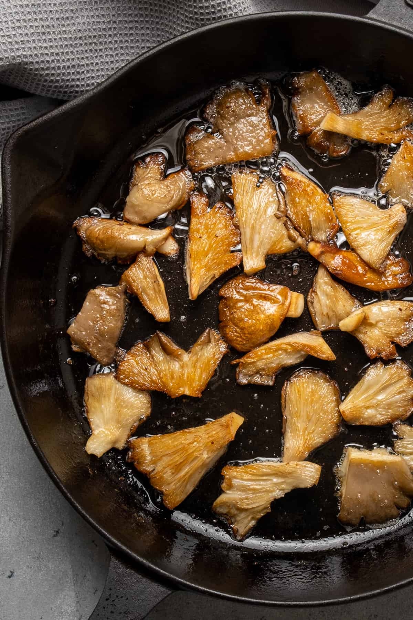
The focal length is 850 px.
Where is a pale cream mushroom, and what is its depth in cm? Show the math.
Location: (182, 455)
Endpoints: (147, 475), (243, 421)
Size in pixels = sqrt((243 - 147)^2 + (475 - 421)^2) = 110 px
Real size ≈ 5.4 cm
Distance from the camera = focal length * real size / size in pixels = 850 * 5.4 / 110 = 41.7 cm
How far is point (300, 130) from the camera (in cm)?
43.5
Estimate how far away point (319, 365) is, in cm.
43.0
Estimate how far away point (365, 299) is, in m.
0.430
